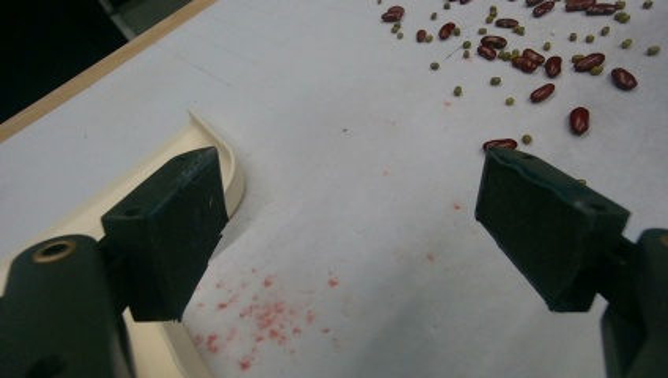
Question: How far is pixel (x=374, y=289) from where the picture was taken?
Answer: around 15.1 centimeters

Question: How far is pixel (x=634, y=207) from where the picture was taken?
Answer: around 14.4 centimeters

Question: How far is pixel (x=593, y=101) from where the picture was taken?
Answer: around 18.0 centimeters

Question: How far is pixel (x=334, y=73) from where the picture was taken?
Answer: around 25.0 centimeters

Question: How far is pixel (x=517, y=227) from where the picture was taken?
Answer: around 8.9 centimeters

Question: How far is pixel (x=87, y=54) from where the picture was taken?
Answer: around 141.4 centimeters

